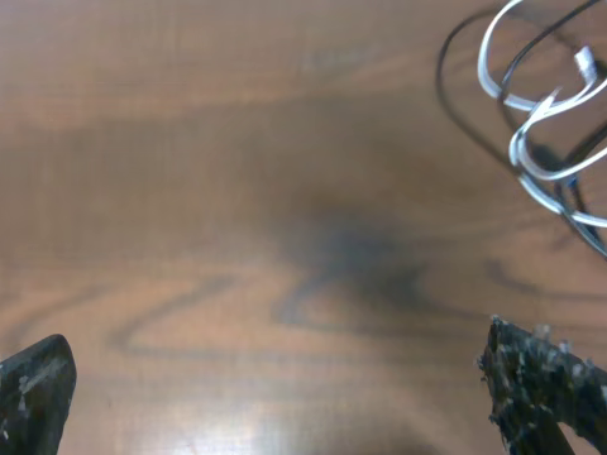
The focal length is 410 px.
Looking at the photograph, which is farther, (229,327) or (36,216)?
(36,216)

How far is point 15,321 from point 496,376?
1.242ft

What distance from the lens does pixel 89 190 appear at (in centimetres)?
37.7

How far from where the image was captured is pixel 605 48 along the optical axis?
0.421 metres

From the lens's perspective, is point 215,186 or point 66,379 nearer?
point 66,379

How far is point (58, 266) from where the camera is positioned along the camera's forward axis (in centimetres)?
35.0

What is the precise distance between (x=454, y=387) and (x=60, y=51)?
1.709 feet

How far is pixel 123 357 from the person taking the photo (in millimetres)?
320

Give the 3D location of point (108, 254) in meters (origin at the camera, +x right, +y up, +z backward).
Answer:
(-0.175, -0.024, -0.353)

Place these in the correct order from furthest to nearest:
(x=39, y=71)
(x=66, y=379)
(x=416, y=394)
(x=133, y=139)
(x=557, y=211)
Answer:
(x=39, y=71) > (x=133, y=139) > (x=557, y=211) > (x=416, y=394) > (x=66, y=379)

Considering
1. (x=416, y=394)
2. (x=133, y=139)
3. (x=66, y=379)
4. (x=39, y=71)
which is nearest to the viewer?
(x=66, y=379)

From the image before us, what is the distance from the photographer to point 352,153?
0.385m

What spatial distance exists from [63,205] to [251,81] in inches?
8.75

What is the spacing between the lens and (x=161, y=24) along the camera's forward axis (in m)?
0.453

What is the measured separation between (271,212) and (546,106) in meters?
0.272

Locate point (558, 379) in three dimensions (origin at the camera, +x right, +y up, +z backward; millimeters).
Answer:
(45, -27, -76)

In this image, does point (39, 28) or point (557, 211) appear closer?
point (557, 211)

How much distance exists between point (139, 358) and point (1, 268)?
0.529 ft

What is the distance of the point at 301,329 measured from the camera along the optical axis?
1.074 feet

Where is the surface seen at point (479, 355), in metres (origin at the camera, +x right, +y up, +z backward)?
(0.130, -0.096, -0.318)

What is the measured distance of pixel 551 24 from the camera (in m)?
0.434

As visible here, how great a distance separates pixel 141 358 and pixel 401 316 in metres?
0.210

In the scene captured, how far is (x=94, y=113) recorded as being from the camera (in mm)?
411
